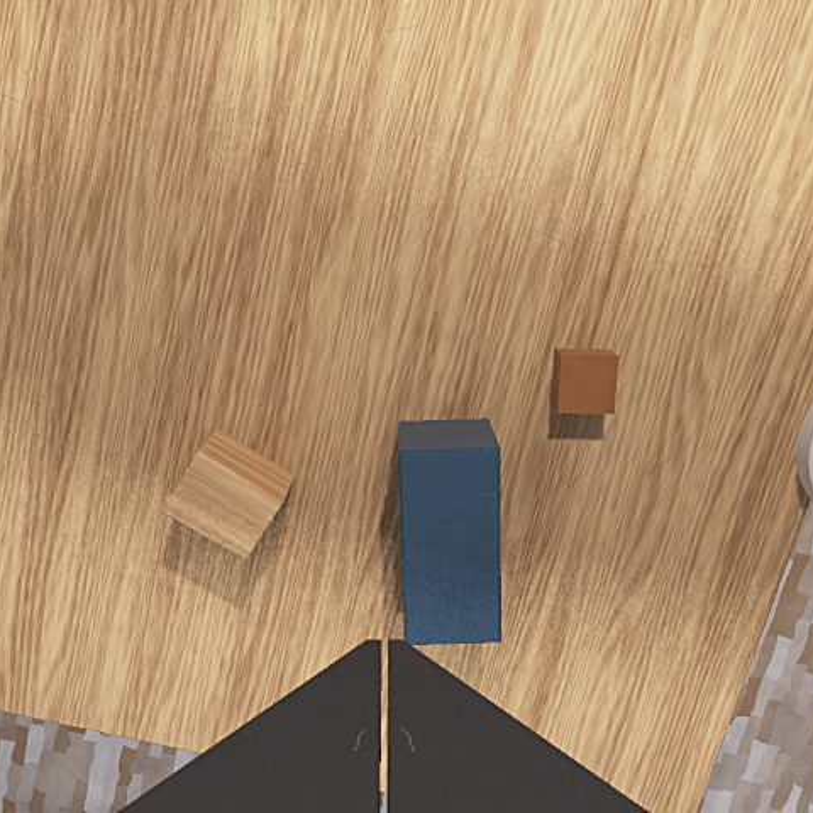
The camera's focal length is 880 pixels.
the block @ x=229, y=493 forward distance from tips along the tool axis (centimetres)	30
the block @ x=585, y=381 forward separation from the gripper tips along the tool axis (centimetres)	32
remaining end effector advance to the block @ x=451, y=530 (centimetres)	28
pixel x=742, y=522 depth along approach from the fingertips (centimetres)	34
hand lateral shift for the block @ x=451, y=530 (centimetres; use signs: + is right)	3
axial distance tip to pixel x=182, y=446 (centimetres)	35
